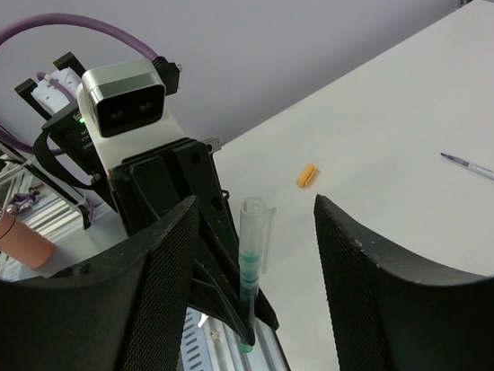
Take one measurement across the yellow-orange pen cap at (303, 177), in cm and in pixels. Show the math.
True size ≈ 4.4 cm
Edge pixels: (299, 186), (312, 164)
Size in the image = √((312 − 299)² + (186 − 164)²) = 26 px
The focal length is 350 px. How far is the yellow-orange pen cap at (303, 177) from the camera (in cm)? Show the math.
Depth = focal length × true size ÷ size in the image = 350 × 4.4 ÷ 26 = 59.2 cm
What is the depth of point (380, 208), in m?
0.52
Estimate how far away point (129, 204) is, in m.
0.22
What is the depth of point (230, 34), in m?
0.70
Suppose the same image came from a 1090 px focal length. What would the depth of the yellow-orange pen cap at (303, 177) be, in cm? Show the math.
Depth = focal length × true size ÷ size in the image = 1090 × 4.4 ÷ 26 = 184.5 cm
